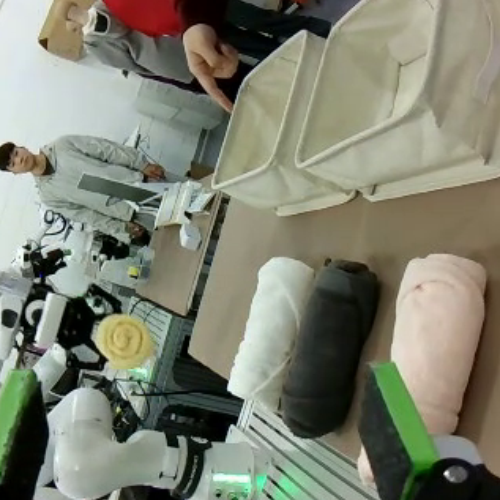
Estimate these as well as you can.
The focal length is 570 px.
**The dark grey towel near (341, 308) width, in meters?**
0.073

**So how long's the dark grey towel near (341, 308), in meters?**
0.208

